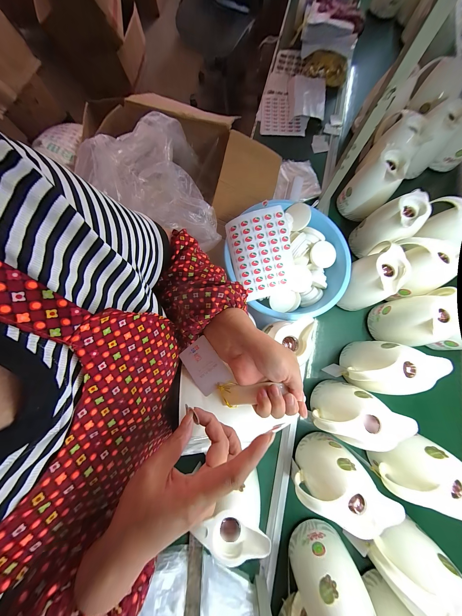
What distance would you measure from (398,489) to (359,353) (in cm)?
31.5

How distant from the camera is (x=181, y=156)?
27.72 inches

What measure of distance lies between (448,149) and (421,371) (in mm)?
854

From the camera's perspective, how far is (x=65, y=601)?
6.32 inches

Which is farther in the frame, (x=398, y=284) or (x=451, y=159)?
(x=451, y=159)

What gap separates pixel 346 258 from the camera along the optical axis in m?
0.577

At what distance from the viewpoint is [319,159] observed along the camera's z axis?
30.87 inches

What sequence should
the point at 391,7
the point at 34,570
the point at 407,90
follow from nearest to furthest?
1. the point at 34,570
2. the point at 407,90
3. the point at 391,7

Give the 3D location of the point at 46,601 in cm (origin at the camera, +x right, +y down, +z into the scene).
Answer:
(-14.8, 23.5, 15.7)

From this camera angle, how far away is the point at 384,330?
602mm

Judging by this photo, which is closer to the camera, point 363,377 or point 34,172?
point 34,172

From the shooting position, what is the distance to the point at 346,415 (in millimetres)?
470

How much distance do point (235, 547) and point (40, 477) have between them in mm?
435

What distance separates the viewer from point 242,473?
16.5 centimetres

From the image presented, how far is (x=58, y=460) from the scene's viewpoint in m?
0.175

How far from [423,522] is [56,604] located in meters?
0.862

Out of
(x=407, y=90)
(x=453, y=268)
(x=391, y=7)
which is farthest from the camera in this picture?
(x=391, y=7)

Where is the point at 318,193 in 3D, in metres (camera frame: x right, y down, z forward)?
(0.327, -0.426, 0.732)

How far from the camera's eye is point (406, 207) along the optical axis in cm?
56.9

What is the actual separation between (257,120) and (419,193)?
589 mm

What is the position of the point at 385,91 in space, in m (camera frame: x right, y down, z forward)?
(0.331, -0.462, 0.419)

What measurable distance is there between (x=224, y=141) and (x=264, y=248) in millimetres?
403

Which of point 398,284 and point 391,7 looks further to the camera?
point 391,7
